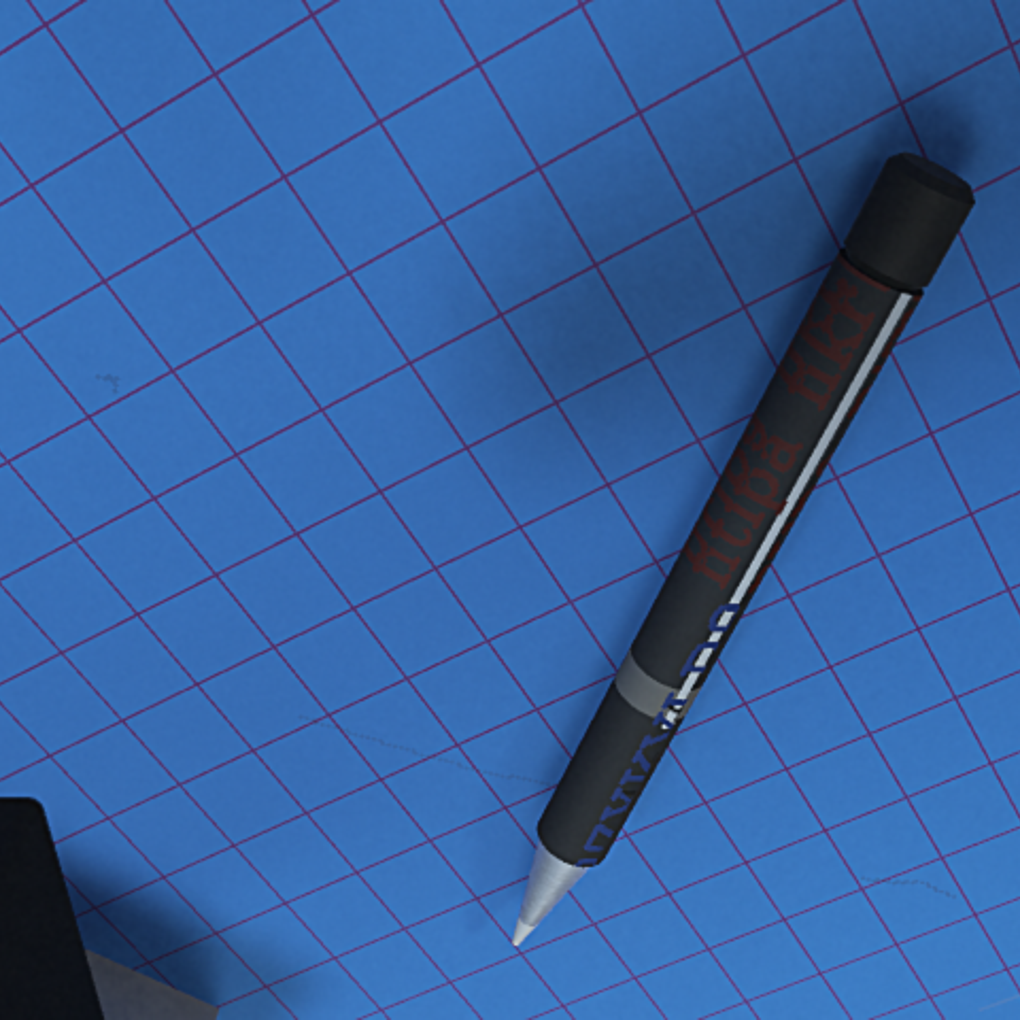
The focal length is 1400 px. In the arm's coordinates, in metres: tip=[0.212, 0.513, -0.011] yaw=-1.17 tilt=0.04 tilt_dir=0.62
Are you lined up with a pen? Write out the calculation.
Pen: at (749, 513)
Going straight down, the gripper lands at: (642, 501)
Error right in the image ≈ 0.010 m
Error up in the image ≈ 0.003 m
Image right, in the arm's axes = (cos(yaw), sin(yaw)) = (cos(-1.17), sin(-1.17)) = (0.390, -0.921)
Image up, in the arm's axes = (-sin(yaw), cos(yaw)) = (0.921, 0.390)
Move = error right * image right + error up * image up = 0.010 * (0.390, -0.921) + 0.003 * (0.921, 0.390) = (0.007, -0.008) m
New position = tip + move = (0.212, 0.513) + (0.007, -0.008) = (0.219, 0.505) m
Length of the move = sqrt(0.007^2 + (-0.008)^2) = 0.011 m
Lined up (within 0.02 m)? 0.011 < 0.02, so yes
